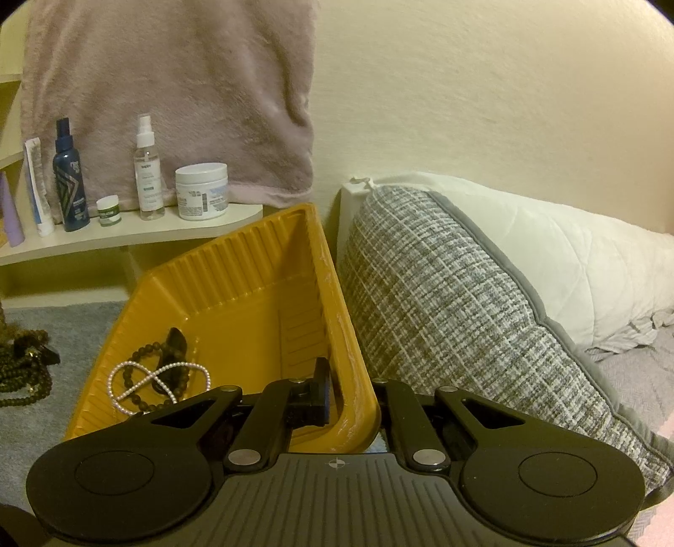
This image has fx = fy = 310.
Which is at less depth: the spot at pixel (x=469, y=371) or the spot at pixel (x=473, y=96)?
the spot at pixel (x=469, y=371)
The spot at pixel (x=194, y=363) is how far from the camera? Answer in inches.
10 in
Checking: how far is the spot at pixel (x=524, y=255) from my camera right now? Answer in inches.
14 in
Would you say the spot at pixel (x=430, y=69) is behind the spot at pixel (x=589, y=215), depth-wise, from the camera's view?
no
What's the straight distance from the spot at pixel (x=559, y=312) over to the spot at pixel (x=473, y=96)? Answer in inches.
15 in
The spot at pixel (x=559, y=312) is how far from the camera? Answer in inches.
16 in
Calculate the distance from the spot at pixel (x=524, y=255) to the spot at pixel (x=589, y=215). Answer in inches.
13 in
